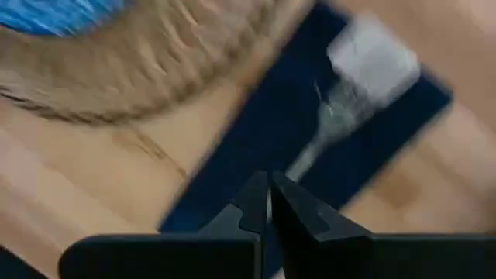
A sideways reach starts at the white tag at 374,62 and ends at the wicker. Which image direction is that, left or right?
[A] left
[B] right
[A]
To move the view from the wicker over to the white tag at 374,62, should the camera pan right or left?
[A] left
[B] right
[B]
